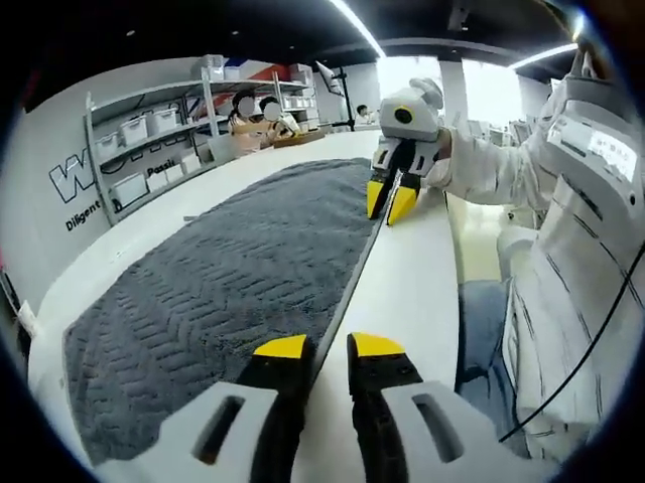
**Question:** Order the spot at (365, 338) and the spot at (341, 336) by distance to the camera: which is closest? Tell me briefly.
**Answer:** Going with the spot at (365, 338).

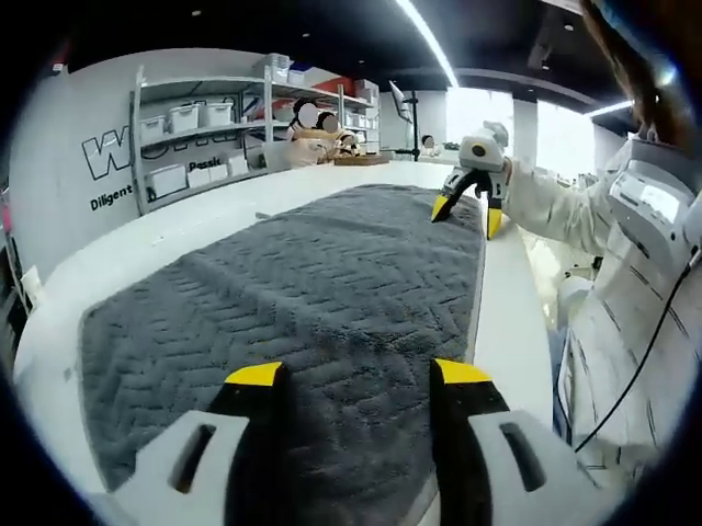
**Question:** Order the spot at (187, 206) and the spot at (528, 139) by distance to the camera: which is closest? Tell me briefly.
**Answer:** Going with the spot at (187, 206).

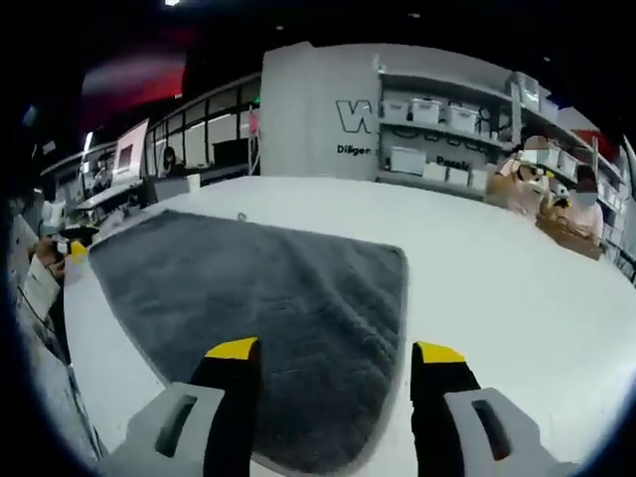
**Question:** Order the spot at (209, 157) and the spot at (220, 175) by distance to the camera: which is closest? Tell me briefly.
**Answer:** Going with the spot at (220, 175).

